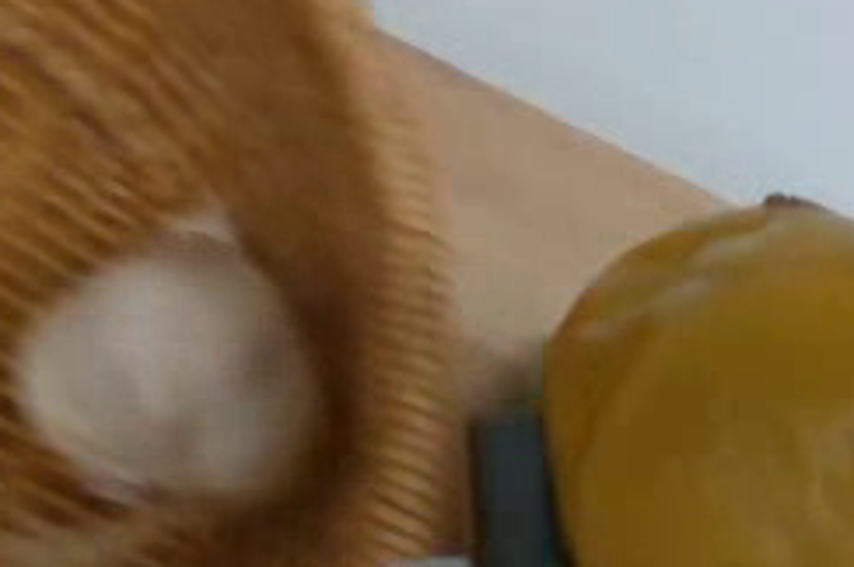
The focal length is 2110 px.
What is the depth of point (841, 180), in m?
0.37
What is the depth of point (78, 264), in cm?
36.8
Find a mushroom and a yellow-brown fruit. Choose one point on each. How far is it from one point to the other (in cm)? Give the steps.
Mushroom: pixel (166, 376), depth ≈ 32.0 cm
Yellow-brown fruit: pixel (834, 516), depth ≈ 15.8 cm
Difference in the image plane ≈ 7.0 cm
Depth difference = 32.0 - 15.8 = 16.2 cm
Total distance = √(difference in the image plane² + depth difference²) = √(7.0² + 16.2²) = 17.6 cm
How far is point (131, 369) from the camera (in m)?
0.32
